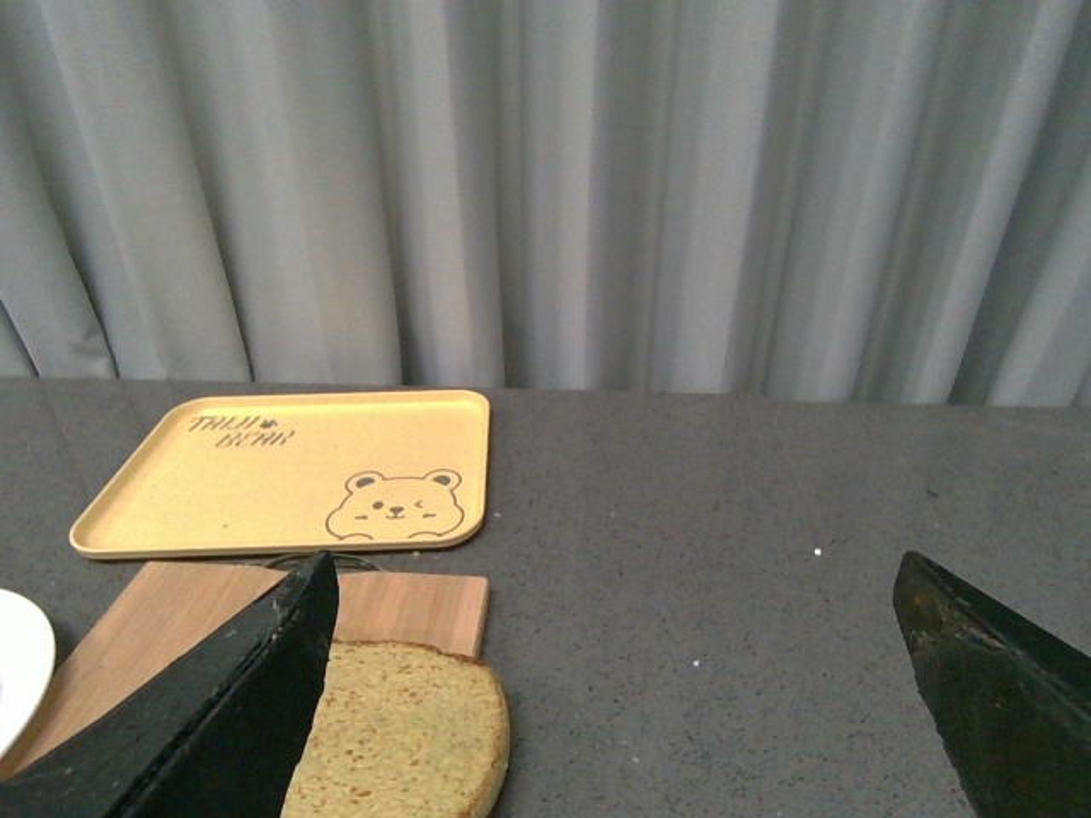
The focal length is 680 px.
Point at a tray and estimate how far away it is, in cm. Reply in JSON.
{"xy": [358, 469], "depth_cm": 59.3}
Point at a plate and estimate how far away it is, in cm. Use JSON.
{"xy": [28, 648], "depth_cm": 39.5}
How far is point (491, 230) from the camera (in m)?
0.67
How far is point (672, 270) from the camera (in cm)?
68.6
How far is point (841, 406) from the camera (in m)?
0.70
